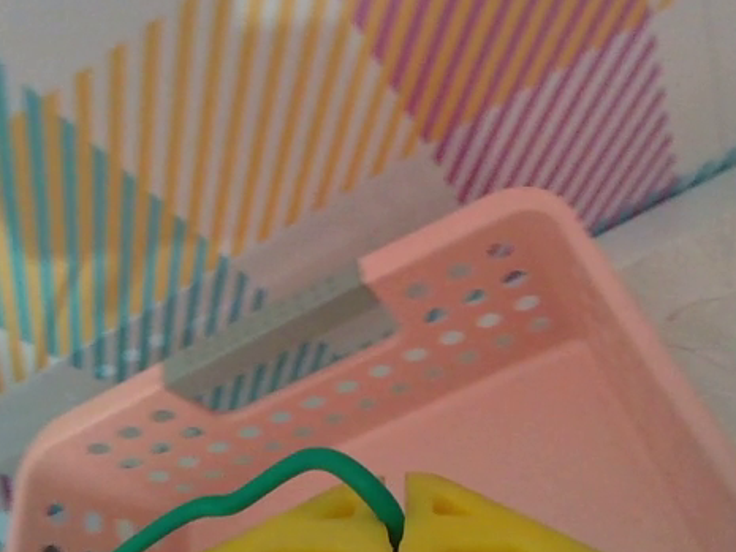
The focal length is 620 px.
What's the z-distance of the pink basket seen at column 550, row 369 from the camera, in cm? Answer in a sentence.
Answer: The pink basket seen at column 550, row 369 lies at roughly 23.1cm from the camera.
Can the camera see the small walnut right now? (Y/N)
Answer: N
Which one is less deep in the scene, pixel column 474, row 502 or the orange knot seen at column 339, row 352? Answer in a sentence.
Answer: I can't spot any orange knot.
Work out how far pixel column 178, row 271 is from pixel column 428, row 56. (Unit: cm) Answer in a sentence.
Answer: The direct distance between pixel column 178, row 271 and pixel column 428, row 56 works out to 12.2cm.
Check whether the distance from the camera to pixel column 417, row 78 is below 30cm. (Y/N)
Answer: Y
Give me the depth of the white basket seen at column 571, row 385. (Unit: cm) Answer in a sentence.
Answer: I'd need a view that shows the white basket, and this one doesn't.
